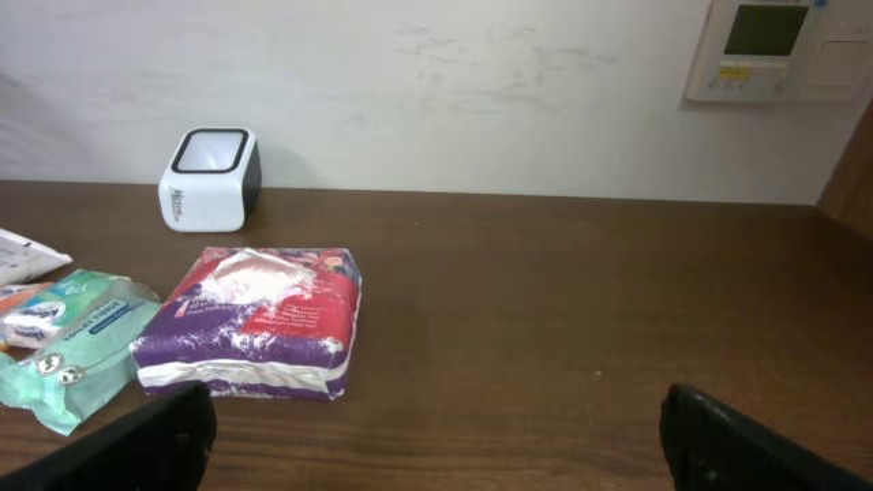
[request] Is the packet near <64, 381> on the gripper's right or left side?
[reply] left
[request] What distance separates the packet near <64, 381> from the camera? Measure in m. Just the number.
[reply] 0.266
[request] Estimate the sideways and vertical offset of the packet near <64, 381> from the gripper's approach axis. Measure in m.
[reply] 0.224 to the left and 0.115 down
